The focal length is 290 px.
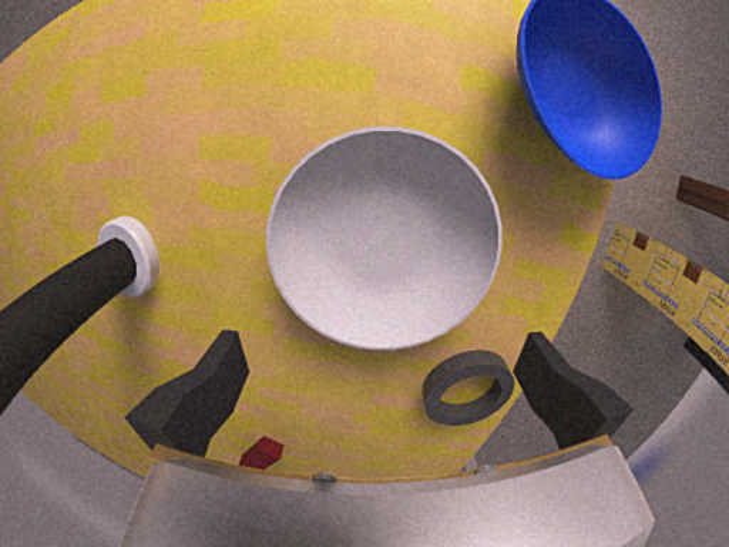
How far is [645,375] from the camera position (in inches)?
58.02

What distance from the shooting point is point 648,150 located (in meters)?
0.142

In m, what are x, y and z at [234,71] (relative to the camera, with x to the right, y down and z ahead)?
(-0.107, -0.165, 0.178)

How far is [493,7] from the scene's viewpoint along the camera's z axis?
14.8 cm

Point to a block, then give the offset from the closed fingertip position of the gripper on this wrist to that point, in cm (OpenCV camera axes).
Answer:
[262,453], offset (-16.0, 23.6, 24.8)

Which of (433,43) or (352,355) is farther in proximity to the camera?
(352,355)

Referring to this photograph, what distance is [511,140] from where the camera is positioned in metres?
0.199

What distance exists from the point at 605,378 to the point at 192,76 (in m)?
2.426

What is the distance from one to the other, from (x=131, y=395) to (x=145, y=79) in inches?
19.43

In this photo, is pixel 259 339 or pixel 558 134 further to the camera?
pixel 259 339

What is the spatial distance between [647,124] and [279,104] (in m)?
0.323

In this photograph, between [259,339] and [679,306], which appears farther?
[679,306]

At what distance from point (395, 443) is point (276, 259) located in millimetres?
322

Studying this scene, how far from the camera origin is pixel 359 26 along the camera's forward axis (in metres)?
0.164

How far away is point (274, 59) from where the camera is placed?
0.175m

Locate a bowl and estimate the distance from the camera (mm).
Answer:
(383, 238), 235 mm

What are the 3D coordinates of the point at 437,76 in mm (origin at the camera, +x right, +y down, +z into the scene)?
(57, -153, 181)

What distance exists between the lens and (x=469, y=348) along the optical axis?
0.288 metres

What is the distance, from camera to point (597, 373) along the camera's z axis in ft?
4.605
